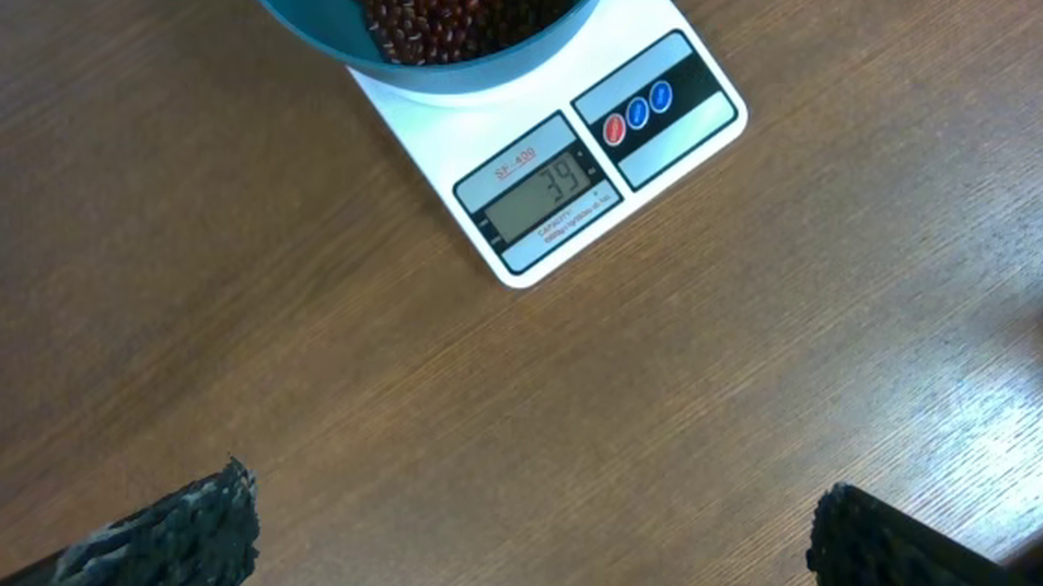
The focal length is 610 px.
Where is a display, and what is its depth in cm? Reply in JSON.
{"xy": [550, 188], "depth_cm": 30.1}
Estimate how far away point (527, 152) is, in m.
0.301
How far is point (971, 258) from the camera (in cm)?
30.9
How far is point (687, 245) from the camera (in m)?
0.315
